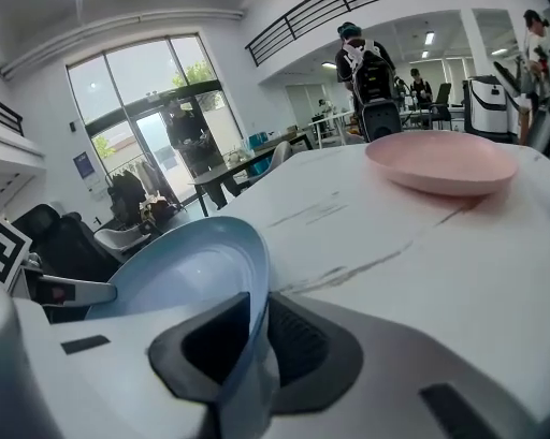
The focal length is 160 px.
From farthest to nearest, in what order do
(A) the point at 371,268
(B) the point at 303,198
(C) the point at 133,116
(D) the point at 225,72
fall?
(D) the point at 225,72, (C) the point at 133,116, (B) the point at 303,198, (A) the point at 371,268

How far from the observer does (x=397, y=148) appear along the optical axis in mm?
272

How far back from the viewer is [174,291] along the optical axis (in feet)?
0.46

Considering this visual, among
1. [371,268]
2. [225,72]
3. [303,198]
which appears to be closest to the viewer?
[371,268]

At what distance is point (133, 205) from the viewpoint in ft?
8.00

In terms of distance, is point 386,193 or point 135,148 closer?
point 386,193

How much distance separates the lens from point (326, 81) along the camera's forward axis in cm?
566.1

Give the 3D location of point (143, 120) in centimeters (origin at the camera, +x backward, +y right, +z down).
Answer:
(-257.2, -288.5, -220.3)

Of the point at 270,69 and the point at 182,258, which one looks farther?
the point at 270,69

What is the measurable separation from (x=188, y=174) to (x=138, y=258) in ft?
13.51

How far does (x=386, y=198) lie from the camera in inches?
7.45

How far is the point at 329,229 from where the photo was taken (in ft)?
0.60

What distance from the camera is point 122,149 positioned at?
243.3 cm

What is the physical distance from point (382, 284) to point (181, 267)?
0.630 ft

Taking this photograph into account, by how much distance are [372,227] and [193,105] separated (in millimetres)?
4693

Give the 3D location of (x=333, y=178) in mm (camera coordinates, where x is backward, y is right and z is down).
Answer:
(-285, 108, -74)

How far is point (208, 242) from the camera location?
6.40 inches

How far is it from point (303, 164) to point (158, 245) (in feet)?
1.21

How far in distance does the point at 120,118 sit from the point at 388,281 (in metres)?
4.48

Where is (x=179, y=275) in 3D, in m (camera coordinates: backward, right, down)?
(-0.151, -0.100, 0.061)

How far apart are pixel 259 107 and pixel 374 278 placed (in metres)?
5.37

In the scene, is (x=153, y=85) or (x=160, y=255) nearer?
(x=160, y=255)

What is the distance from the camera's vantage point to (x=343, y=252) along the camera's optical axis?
0.15m
